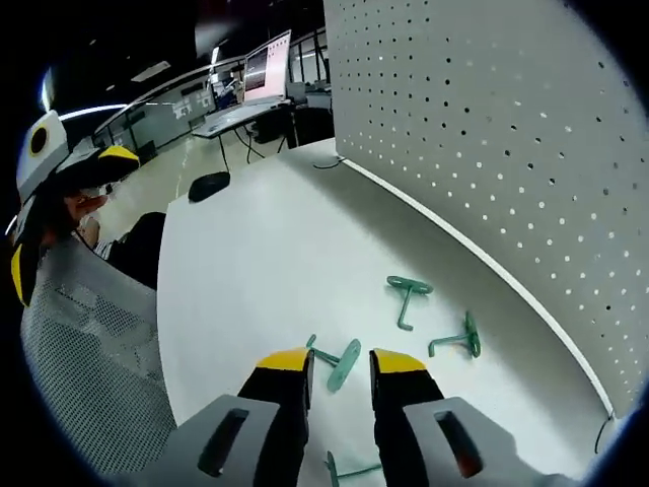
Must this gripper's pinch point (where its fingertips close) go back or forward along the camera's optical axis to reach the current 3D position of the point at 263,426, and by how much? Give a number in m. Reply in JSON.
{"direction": "back", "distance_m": 0.082}

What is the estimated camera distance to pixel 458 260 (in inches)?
8.54

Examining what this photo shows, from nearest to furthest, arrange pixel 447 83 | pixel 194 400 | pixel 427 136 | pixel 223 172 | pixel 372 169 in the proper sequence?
pixel 194 400, pixel 447 83, pixel 427 136, pixel 372 169, pixel 223 172

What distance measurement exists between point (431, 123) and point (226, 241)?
0.298m

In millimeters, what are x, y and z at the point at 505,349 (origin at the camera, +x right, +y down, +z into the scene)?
(157, 94, 137)

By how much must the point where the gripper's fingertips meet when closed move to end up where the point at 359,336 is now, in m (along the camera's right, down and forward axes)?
(0.007, 0.018, 0.042)

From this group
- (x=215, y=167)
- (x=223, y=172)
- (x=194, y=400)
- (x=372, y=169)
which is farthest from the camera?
(x=215, y=167)

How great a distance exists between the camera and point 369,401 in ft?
0.427

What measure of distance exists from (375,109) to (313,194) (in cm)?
16.3

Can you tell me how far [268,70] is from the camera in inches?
19.04

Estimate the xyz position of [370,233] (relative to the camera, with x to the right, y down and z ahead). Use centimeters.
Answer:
(4.0, -1.8, 25.6)

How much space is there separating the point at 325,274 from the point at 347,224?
81mm

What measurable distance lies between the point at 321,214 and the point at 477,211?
0.198 m

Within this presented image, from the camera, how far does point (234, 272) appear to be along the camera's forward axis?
0.749 feet

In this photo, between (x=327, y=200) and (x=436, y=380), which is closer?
(x=436, y=380)

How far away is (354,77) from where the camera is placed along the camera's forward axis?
25.3 centimetres

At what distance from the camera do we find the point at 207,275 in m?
0.227

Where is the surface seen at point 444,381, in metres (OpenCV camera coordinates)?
(0.086, 0.106, 0.132)

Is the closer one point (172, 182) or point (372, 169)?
point (372, 169)

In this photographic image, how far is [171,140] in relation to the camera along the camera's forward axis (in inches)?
159.95

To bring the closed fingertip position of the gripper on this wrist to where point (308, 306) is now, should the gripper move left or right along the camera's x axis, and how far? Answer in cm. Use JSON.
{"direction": "left", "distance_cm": 3.8}

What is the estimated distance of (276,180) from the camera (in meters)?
0.378

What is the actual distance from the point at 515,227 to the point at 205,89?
6579mm

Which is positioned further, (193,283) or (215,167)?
(215,167)

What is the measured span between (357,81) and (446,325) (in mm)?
342

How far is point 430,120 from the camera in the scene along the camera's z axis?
194mm

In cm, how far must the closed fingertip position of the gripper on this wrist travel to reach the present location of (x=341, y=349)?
4.5
